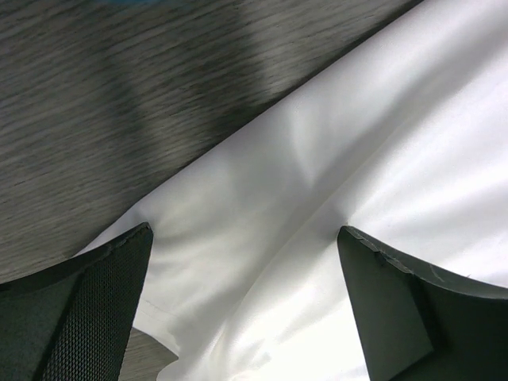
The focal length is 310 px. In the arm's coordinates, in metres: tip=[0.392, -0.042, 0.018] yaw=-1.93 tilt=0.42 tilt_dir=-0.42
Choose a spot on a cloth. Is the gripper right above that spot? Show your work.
Cloth: pixel (389, 146)
Going straight down, the gripper lands at: (247, 227)
Error right in the picture ≈ 0.060 m
Error up in the picture ≈ 0.042 m
Picture right, in the arm's axes = (cos(yaw), sin(yaw)) = (cos(-1.93), sin(-1.93)) = (-0.352, -0.936)
Picture up, in the arm's axes = (-sin(yaw), cos(yaw)) = (0.936, -0.352)
Move = error right × picture right + error up × picture up = 0.060 × (-0.352, -0.936) + 0.042 × (0.936, -0.352) = (0.018, -0.071) m
Goal = tip + move = (0.392, -0.042) + (0.018, -0.071) = (0.410, -0.113) m
Length of the move = √(0.018² + (-0.071)²) = 0.073 m
Lined up (within 0.02 m)? 0.073 ≥ 0.02, so no
